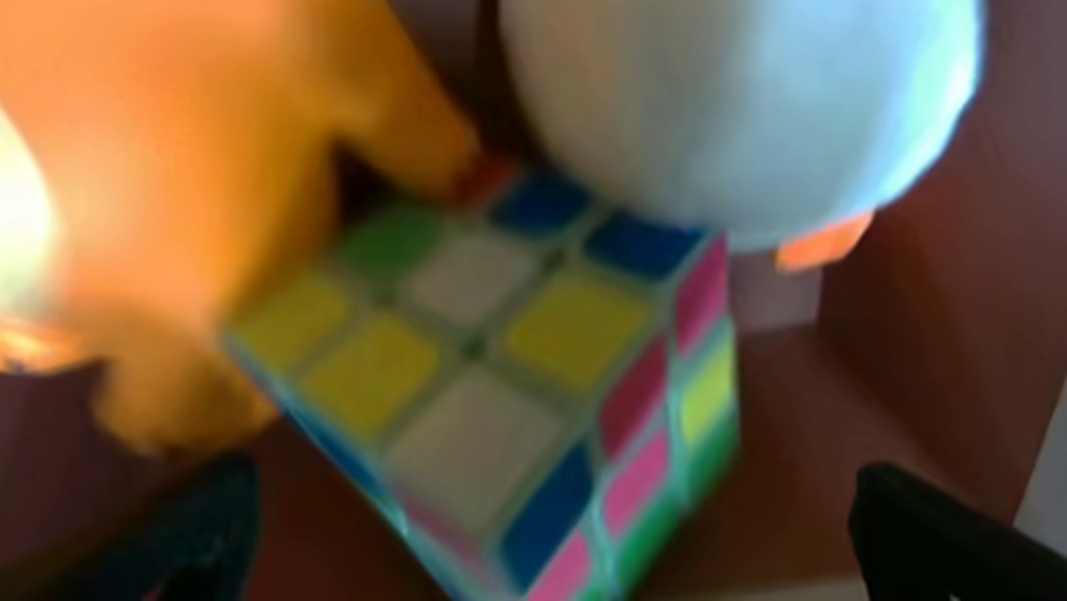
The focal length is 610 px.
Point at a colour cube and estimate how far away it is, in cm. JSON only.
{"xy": [493, 357], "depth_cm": 8.1}
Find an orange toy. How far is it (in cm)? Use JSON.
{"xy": [181, 53], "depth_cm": 7.8}
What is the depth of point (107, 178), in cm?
7.7
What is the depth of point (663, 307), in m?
0.08
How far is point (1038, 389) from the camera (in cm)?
10.0
